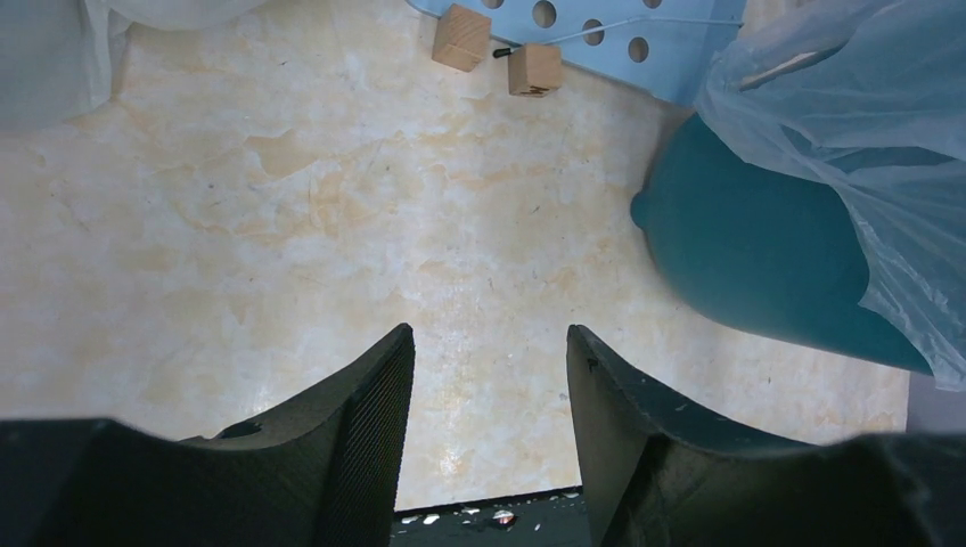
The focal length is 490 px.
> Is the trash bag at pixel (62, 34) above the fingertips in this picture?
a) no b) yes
b
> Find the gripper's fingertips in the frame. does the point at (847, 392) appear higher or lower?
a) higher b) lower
b
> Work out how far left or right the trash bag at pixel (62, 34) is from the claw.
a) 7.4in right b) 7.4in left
b
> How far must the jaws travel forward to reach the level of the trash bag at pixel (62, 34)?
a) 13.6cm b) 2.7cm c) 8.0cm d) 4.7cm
a
